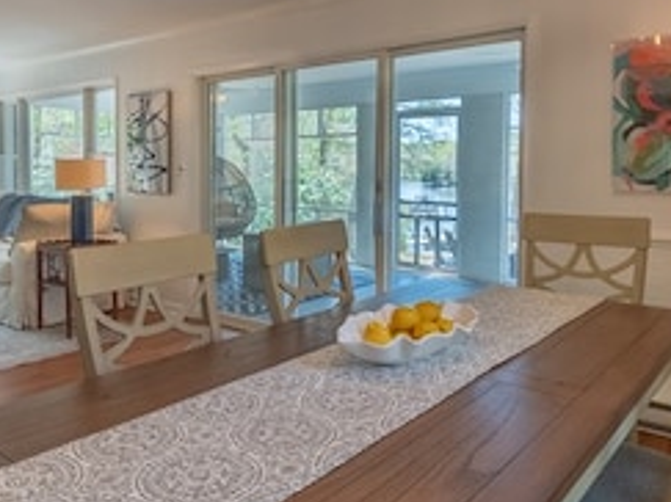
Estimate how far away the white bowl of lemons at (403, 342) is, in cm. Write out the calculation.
Edges: (336, 340), (474, 326)
Actual size ≈ 33.5 cm
Size in pixels = √((474 - 336)² + (340 - 326)²) = 139 px
Focal length ≈ 670 px
Depth = focal length × actual size / size in pixels = 670 × 33.5 / 139 = 161.5 cm
